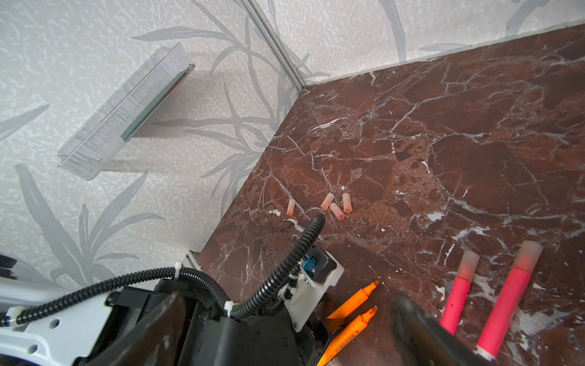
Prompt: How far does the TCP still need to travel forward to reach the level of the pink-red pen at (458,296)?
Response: 10.3 cm.

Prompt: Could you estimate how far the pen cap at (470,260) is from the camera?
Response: 26.2 cm.

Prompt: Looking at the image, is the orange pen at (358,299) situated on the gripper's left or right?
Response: Right.

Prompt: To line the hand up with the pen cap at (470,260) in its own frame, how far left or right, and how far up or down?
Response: Right: 24.0 cm, down: 11.1 cm.

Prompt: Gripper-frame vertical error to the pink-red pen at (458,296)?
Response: Down: 14.0 cm.

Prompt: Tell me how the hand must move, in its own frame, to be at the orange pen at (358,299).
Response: Right: 11.3 cm, down: 19.5 cm, forward: 14.0 cm.

